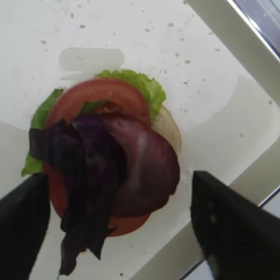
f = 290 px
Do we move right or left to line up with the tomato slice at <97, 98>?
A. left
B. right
A
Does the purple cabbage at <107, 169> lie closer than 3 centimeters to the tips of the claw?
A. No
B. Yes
B
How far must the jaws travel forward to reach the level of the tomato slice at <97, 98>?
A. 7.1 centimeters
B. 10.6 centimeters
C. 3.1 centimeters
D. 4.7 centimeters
D
